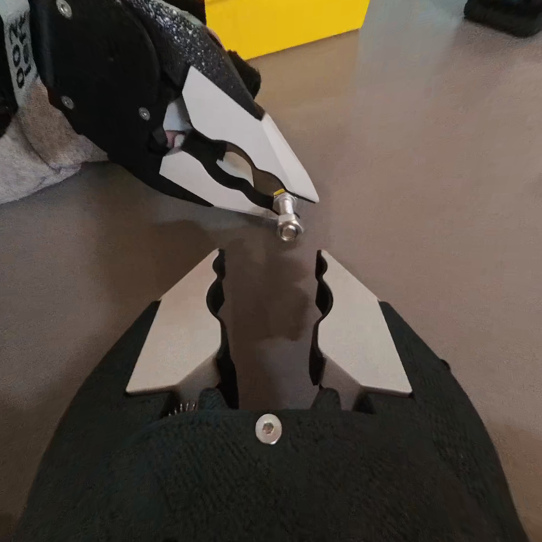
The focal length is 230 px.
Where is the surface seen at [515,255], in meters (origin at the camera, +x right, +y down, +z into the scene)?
(0.172, -0.011, 0.160)

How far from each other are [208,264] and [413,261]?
0.144 meters

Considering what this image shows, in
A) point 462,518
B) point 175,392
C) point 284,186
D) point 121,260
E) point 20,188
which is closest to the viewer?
point 462,518

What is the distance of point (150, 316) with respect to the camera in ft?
0.279

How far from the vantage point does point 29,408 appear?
153mm

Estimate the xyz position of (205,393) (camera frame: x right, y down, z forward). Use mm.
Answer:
(-17, 32, 60)

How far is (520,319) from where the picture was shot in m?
0.147

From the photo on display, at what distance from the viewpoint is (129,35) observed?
102 mm

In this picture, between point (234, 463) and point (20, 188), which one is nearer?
point (234, 463)

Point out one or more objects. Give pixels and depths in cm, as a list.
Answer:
- bolt [285,205]: 15.0 cm
- yellow box [281,23]: 22.4 cm
- nut [288,231]: 13.8 cm

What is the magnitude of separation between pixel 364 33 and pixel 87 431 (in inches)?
15.10

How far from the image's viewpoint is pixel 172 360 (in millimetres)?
69

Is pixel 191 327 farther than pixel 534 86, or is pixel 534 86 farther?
pixel 534 86

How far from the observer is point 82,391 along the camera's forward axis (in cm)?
6.1

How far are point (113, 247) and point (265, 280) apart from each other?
0.131 m

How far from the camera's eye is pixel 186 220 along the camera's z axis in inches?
7.52

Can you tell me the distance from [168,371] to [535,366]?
0.205 metres

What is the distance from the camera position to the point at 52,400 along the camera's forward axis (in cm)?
15.3
